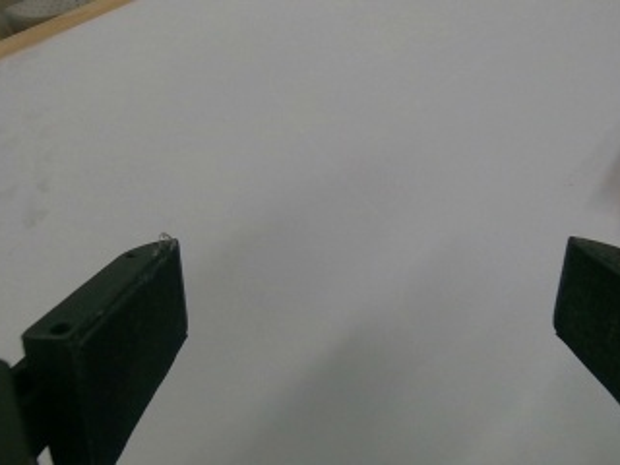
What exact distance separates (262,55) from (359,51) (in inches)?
2.41

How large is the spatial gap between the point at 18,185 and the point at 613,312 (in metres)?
0.27

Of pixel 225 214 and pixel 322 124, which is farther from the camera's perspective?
pixel 322 124

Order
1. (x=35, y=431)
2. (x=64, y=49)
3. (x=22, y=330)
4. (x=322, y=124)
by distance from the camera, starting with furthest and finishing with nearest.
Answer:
1. (x=64, y=49)
2. (x=322, y=124)
3. (x=22, y=330)
4. (x=35, y=431)

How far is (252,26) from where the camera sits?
0.946 feet

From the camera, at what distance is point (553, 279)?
15.1 cm

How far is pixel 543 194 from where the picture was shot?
0.17m

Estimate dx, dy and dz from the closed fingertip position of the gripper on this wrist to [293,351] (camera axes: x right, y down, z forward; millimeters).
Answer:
(-19, 35, 39)

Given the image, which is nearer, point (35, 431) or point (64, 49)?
point (35, 431)

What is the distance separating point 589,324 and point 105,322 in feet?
0.30

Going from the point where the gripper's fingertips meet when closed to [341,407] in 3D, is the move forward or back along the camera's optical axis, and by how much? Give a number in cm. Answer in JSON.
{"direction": "forward", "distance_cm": 2.5}

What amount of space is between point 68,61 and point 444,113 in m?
0.26

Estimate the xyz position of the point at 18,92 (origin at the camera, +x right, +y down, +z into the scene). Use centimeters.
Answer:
(-19.5, -9.4, 28.6)

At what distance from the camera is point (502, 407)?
0.13 m

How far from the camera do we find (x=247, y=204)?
0.20m

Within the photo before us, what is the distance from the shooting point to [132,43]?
301 mm

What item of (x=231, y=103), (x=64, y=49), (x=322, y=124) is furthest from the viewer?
(x=64, y=49)

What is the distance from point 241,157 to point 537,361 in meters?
0.16

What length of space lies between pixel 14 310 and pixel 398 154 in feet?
0.60

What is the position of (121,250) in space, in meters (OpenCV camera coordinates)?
(-0.085, 0.008, 0.192)

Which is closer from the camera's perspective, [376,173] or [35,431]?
[35,431]

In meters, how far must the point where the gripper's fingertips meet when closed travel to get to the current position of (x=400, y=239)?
0.06

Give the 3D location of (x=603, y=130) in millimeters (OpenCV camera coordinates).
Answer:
(134, -47, 187)

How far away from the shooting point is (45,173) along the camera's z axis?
0.762ft

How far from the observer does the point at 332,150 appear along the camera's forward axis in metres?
0.21

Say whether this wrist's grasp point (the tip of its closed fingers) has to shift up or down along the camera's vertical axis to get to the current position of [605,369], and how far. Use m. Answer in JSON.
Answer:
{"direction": "down", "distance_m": 0.019}

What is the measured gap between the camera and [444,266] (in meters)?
0.16
